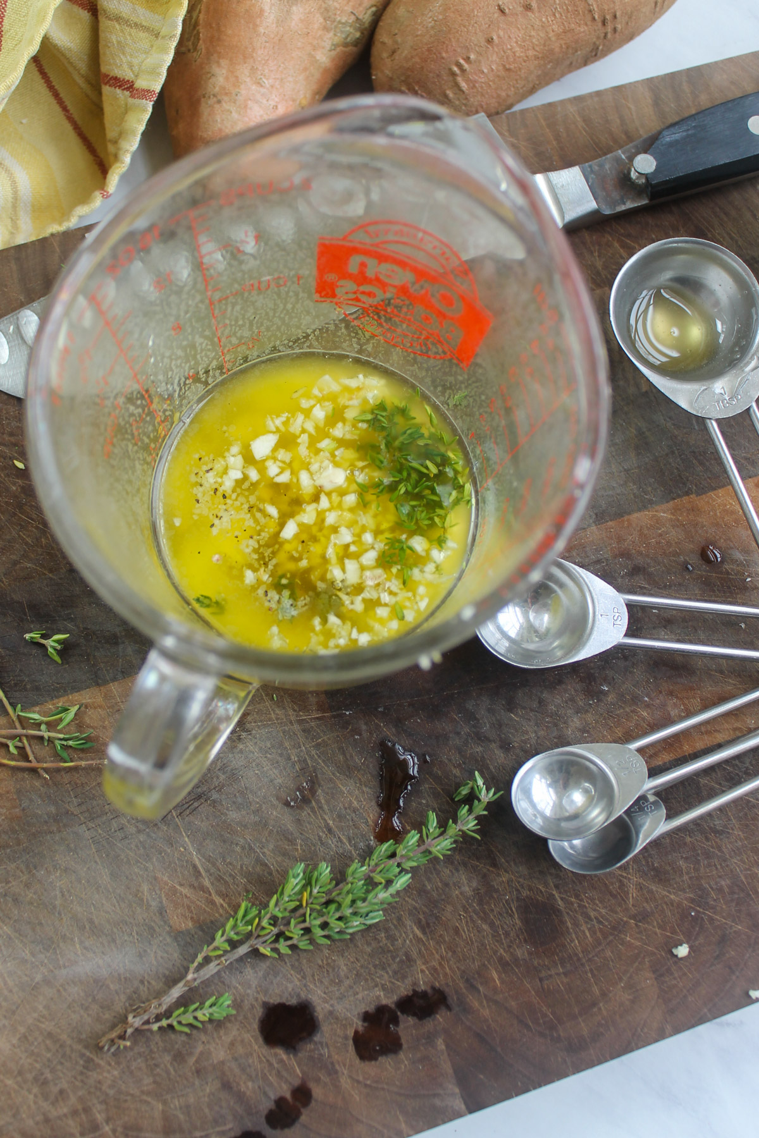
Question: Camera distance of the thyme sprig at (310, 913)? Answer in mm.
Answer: 300 mm

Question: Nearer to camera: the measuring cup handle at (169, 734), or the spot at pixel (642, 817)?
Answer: the measuring cup handle at (169, 734)

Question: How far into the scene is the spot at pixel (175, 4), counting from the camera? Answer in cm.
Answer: 31.7 cm

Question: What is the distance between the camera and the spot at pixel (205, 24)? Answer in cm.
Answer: 32.2 cm

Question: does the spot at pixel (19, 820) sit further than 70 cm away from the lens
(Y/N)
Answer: N

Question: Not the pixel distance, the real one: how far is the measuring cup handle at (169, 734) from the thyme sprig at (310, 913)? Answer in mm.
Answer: 98 mm

